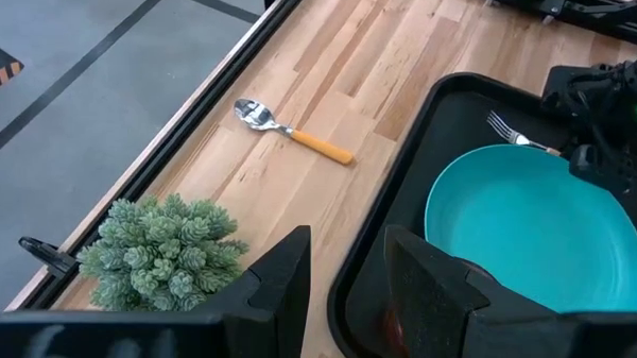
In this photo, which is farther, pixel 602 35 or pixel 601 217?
pixel 602 35

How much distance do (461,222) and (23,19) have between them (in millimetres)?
2508

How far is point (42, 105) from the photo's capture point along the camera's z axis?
5.379 ft

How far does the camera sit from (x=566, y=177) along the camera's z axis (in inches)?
17.76

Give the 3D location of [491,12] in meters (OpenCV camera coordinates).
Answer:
(0.320, -0.309, 0.631)

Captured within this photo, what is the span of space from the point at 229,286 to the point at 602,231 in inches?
20.50

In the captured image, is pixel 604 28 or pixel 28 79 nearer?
pixel 604 28

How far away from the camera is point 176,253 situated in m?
0.30

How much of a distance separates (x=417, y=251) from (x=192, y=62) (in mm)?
1903

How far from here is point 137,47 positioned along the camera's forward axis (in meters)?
1.81

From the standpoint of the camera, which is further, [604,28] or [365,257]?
[604,28]

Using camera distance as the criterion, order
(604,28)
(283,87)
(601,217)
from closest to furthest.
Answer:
(601,217), (283,87), (604,28)

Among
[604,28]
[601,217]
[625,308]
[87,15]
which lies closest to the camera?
[625,308]

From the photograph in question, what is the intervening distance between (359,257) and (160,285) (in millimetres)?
226

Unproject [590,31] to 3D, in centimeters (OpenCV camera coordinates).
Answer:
(48.6, -26.3, 60.5)

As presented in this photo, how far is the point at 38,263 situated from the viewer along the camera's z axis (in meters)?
1.31

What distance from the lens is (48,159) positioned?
1512 millimetres

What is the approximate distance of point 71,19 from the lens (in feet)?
6.24

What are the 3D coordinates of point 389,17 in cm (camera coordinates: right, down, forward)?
(12.9, -29.5, 62.7)

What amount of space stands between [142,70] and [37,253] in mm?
1580

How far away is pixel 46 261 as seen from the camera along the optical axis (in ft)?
1.32

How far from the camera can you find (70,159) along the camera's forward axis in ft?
4.96

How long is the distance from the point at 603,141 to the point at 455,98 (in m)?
0.22
